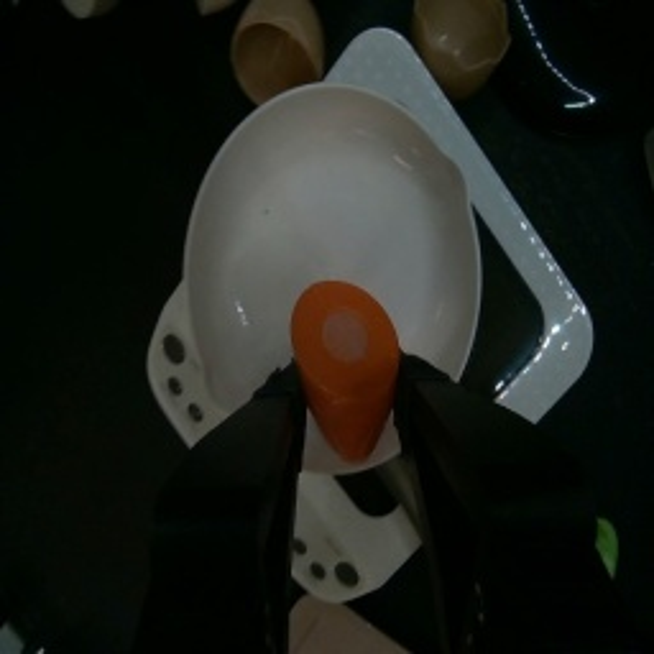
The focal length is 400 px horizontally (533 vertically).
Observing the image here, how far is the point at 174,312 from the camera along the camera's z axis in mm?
206

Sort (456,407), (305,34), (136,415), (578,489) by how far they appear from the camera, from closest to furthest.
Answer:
(578,489)
(456,407)
(305,34)
(136,415)

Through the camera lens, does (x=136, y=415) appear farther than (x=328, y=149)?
Yes

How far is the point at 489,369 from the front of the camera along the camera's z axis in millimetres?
195

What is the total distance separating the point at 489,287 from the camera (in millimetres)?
194

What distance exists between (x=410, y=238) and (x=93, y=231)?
174mm

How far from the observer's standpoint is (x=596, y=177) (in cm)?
19.6

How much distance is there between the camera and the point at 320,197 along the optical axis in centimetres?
18.5

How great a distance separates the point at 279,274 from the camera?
19.1 cm

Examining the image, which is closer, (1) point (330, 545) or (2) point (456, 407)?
(2) point (456, 407)

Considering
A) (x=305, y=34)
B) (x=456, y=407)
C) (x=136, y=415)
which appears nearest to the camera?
(x=456, y=407)

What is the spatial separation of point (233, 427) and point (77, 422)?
0.19 metres

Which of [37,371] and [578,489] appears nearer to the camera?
[578,489]

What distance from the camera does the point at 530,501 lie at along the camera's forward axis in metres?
0.07

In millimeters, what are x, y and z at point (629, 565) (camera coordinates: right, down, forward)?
(163, 95, 213)

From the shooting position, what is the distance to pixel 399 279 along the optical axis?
18.4cm

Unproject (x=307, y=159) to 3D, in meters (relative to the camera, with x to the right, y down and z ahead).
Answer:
(-0.008, -0.057, 0.180)

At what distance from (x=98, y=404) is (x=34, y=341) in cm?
4.8

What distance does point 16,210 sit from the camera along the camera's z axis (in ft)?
0.75

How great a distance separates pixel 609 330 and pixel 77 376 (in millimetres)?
292

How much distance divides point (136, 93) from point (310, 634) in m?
0.25

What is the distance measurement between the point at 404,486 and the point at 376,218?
0.10 metres

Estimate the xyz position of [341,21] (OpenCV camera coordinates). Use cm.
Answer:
(0.7, -11.3, 19.6)
